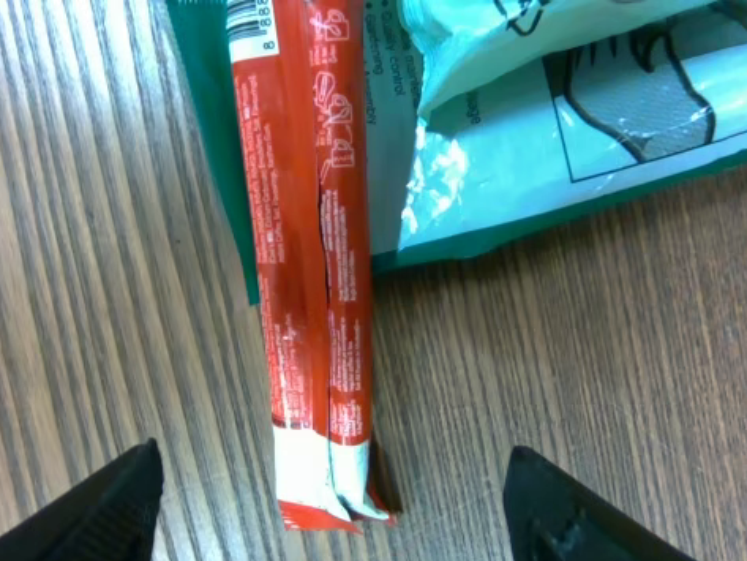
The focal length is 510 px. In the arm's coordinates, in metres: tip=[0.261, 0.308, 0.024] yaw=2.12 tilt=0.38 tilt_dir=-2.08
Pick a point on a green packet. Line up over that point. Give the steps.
Green packet: at (651, 108)
Spot straight below the gripper: (350, 428)
Gap right in the image ≈ 0.056 m
Gap up in the image ≈ 0.067 m
Image right, in the arm's axes = (cos(yaw), sin(yaw)) = (cos(2.12), sin(2.12)) = (-0.522, 0.853)
Image up, in the arm's axes = (-sin(yaw), cos(yaw)) = (-0.853, -0.522)
Move = gap right × image right + gap up × image up = 0.056 × (-0.522, 0.853) + 0.067 × (-0.853, -0.522) = (-0.086, 0.013) m
New position = tip + move = (0.261, 0.308) + (-0.086, 0.013) = (0.175, 0.321) m
Distance to move = √((-0.086)² + 0.013²) = 0.087 m
Lined up before moving (within 0.02 m)? 0.087 ≥ 0.02, so no
